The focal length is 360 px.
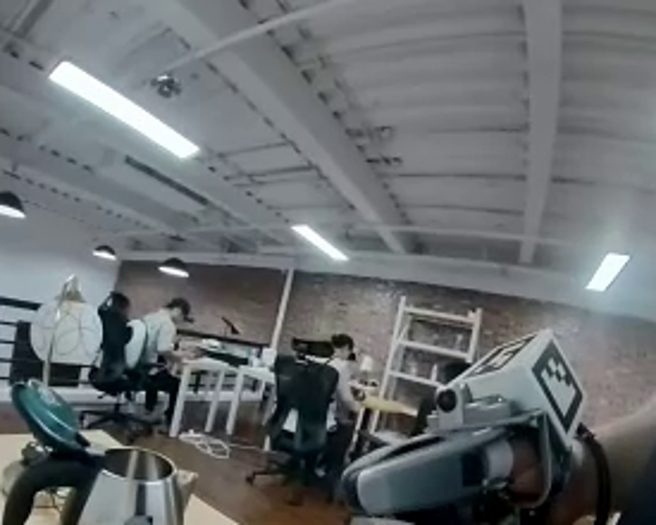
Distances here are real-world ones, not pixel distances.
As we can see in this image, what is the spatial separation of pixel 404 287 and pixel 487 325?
1228 mm

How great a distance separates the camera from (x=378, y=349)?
16.146 ft

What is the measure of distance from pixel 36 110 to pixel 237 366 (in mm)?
3576

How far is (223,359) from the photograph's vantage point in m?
3.610

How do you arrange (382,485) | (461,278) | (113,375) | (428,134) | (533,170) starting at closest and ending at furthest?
(382,485)
(113,375)
(533,170)
(428,134)
(461,278)

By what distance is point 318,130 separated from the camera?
9.391 ft

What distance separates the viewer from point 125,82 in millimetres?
2776

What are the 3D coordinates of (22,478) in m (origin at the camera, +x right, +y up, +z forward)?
(-0.296, -0.201, 0.227)

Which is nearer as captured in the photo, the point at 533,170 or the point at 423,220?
the point at 533,170

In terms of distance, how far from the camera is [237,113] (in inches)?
126.66

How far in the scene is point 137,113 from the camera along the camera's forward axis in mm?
2210

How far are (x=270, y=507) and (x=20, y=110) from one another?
4.639 metres

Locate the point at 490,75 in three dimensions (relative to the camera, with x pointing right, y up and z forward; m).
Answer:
(1.051, 1.212, 2.285)

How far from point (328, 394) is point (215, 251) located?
3.545m

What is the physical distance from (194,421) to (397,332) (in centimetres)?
290.8

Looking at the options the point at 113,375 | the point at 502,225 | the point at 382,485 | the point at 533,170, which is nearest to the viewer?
the point at 382,485

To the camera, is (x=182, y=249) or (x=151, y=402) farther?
(x=182, y=249)

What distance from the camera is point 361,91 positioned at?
273.5 centimetres

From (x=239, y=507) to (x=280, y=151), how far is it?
3.320 metres

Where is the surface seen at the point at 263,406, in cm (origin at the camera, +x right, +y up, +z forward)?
(-84.2, -196.4, 460.0)

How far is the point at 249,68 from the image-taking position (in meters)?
2.118

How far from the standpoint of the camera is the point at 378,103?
9.297ft
